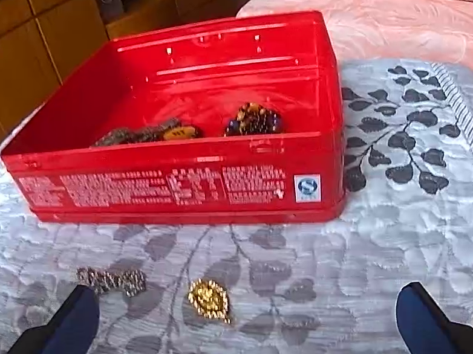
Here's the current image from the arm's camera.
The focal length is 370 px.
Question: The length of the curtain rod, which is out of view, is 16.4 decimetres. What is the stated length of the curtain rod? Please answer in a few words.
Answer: 16.4 decimetres

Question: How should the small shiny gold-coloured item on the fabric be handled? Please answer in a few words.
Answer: Grip it gently by its edges.

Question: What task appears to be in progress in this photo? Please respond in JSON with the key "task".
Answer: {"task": "Sorting small decorative items, probably by moving them into or out of an open container"}

Question: Quick one: depth of the thing at x=210, y=299 in m?
Answer: 0.197

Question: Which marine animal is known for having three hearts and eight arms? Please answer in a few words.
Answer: The octopus

Question: Across, is the thing at x=210, y=299 bigger than 0.01 meters? Answer yes or no.
Answer: Yes

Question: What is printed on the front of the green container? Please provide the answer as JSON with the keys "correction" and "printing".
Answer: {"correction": "The container is red, not green.", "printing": "Small white text and a blue and white logo"}

